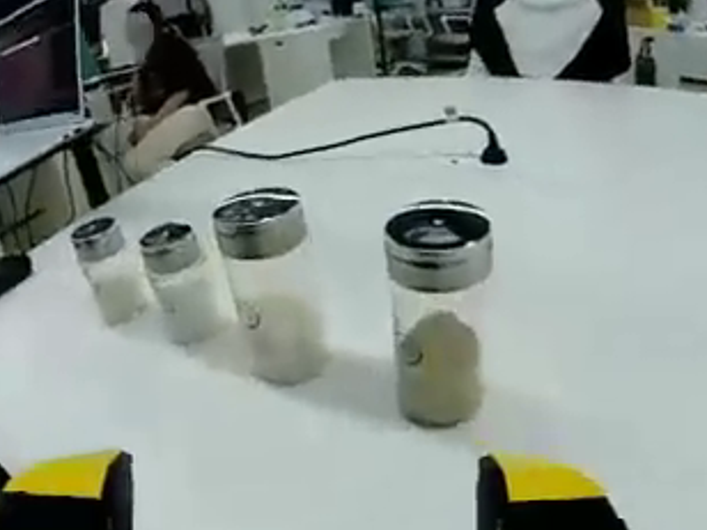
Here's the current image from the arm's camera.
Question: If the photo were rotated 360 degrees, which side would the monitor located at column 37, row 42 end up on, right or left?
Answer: left

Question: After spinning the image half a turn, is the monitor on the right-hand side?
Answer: yes

